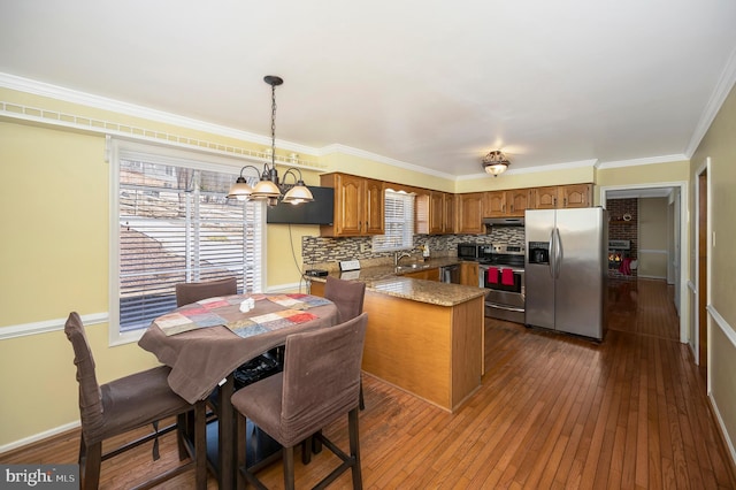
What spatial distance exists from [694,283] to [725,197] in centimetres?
193

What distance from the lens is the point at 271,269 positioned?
347 cm

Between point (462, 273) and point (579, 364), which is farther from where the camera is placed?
point (462, 273)

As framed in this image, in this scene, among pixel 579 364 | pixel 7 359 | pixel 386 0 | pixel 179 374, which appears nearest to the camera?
pixel 386 0

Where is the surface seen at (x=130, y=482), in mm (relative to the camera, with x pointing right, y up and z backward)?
(-1371, -1371, -1792)

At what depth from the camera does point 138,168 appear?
105 inches

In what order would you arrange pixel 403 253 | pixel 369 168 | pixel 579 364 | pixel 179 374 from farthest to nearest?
1. pixel 403 253
2. pixel 369 168
3. pixel 579 364
4. pixel 179 374

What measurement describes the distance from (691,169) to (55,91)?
6.22 meters

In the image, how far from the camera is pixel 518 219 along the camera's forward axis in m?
5.02

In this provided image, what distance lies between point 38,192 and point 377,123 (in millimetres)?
2651

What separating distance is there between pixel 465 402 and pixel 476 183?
393 centimetres

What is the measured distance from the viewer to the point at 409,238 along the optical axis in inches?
211

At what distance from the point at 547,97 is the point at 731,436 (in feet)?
8.30

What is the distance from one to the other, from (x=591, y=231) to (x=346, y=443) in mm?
3830

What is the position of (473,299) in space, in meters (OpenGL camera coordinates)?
(0.91, -0.47, -2.69)

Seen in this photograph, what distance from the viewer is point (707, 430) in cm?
220

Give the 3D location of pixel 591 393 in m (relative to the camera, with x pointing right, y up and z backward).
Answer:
(1.96, -1.31, -2.72)

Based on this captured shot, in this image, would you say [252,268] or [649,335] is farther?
[649,335]

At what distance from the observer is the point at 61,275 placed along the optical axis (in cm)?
227

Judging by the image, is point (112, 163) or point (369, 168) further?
point (369, 168)

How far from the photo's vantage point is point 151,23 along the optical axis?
1543mm

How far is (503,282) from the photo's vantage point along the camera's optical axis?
475cm

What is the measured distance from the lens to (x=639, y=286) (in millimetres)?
7605
